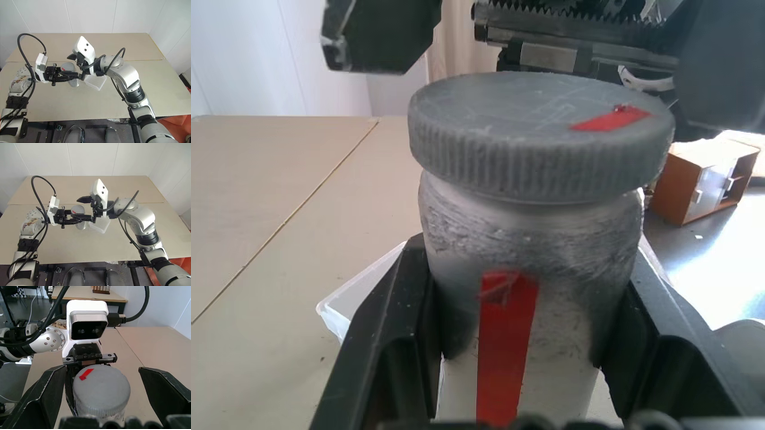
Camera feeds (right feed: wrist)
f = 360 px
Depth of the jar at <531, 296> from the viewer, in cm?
Approximately 5.9 cm.
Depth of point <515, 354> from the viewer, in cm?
Approximately 6.6 cm.
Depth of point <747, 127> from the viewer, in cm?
Approximately 6.5 cm.
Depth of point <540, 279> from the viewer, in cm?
Approximately 5.8 cm.
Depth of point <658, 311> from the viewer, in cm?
Approximately 6.3 cm.
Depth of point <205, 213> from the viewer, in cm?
Approximately 39.1 cm.
